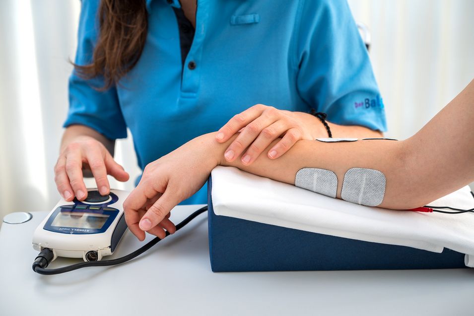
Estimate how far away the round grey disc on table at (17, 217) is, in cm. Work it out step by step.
Edges: (2, 219), (32, 216)
Actual size ~ 5.3 cm
Apparent size = sqrt((32 - 2)**2 + (219 - 216)**2) = 30 px
Focal length ~ 410 px
Depth = focal length * actual size / apparent size = 410 * 5.3 / 30 = 72.4 cm
